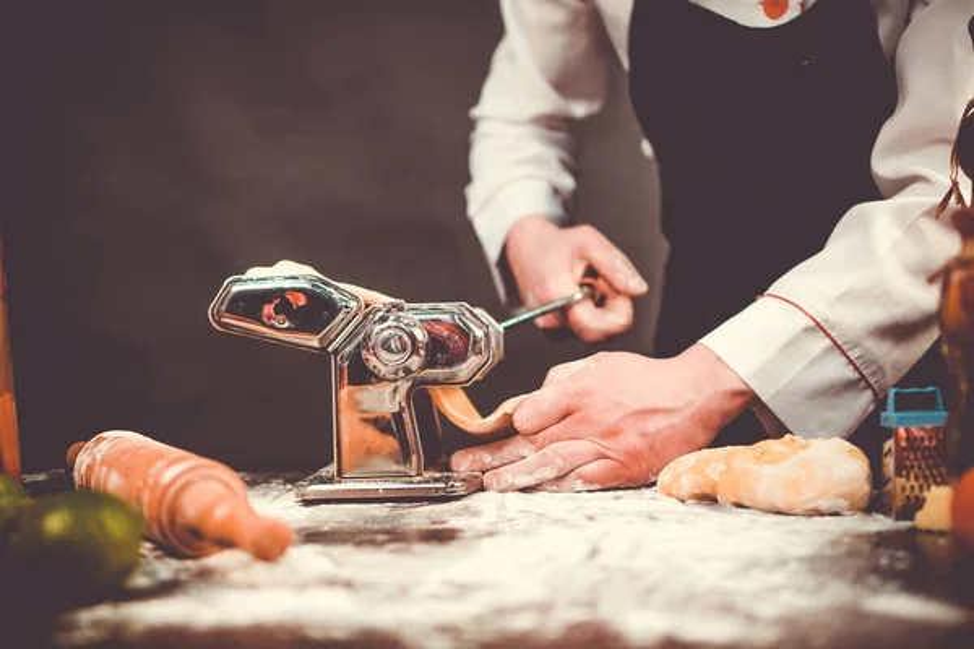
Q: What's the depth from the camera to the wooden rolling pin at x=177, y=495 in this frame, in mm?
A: about 998 mm
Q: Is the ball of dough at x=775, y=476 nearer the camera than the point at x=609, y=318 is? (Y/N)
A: Y
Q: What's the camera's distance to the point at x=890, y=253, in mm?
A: about 1253 mm
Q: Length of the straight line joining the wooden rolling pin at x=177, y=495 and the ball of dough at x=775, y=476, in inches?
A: about 17.2 in
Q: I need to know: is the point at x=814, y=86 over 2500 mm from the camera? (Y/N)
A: N
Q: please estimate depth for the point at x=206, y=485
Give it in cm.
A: about 99.4 cm
